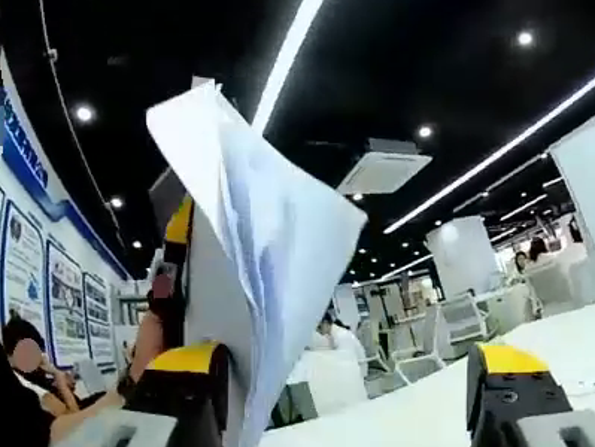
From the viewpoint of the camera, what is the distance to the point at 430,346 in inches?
84.91

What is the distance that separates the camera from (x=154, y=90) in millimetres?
2481

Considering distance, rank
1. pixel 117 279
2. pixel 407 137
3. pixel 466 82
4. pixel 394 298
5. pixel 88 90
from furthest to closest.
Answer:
pixel 394 298
pixel 117 279
pixel 407 137
pixel 466 82
pixel 88 90

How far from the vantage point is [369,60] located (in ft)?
8.073

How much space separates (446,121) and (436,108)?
0.328m

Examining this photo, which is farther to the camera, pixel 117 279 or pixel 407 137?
pixel 117 279

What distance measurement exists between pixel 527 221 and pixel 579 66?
3.057m

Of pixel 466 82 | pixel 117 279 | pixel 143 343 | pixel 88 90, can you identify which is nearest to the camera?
pixel 143 343

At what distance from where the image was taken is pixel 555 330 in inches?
23.63

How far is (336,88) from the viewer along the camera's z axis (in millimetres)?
2747

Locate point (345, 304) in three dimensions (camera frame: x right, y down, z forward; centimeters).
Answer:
(80.1, 141.9, 529.5)

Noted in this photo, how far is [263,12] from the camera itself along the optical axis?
2.012 m

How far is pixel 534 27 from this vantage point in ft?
6.321

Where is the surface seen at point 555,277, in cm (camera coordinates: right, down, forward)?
(172.0, 40.6, 157.7)

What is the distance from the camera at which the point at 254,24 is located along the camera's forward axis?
6.868 ft

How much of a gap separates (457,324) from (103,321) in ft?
14.410

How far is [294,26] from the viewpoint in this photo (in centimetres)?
162.9

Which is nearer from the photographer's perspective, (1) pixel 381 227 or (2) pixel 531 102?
(2) pixel 531 102

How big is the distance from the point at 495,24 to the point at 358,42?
4.381 feet

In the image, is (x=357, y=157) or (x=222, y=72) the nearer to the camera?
(x=222, y=72)

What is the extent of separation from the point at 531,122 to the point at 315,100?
2976mm

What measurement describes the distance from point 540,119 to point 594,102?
4.482ft

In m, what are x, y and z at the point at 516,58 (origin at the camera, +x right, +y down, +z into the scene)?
(2.230, -1.732, 2.347)
